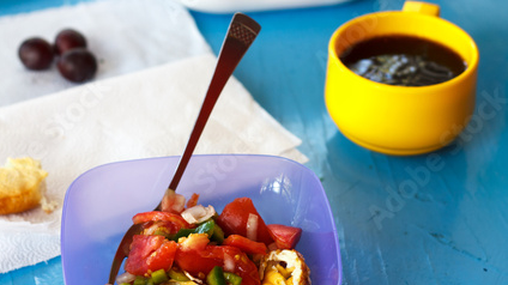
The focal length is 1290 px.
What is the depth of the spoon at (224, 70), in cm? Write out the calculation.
Opposite edges: (247, 15), (112, 284)
Real size across the view: about 18.2 cm
Size in pixels = sqrt((247 - 112)^2 + (284 - 15)^2) = 301 px
Depth = focal length * real size / size in pixels = 1290 * 18.2 / 301 = 78.0 cm
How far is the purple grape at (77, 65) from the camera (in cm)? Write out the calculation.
Opposite edges: (56, 65), (97, 65)
Real size across the view: about 3.0 cm
Size in pixels = 97 - 56 = 41 px
Depth = focal length * real size / size in pixels = 1290 * 3.0 / 41 = 94.4 cm
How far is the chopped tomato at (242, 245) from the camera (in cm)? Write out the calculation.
Opposite edges: (225, 239), (266, 253)
Real size across the view: about 2.6 cm
Size in pixels = sqrt((266 - 225)^2 + (253 - 239)^2) = 43 px
Depth = focal length * real size / size in pixels = 1290 * 2.6 / 43 = 78.0 cm
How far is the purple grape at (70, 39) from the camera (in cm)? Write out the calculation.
Opposite edges: (54, 46), (85, 38)
Real size across the view: about 2.4 cm
Size in pixels = sqrt((85 - 54)^2 + (46 - 38)^2) = 32 px
Depth = focal length * real size / size in pixels = 1290 * 2.4 / 32 = 96.8 cm
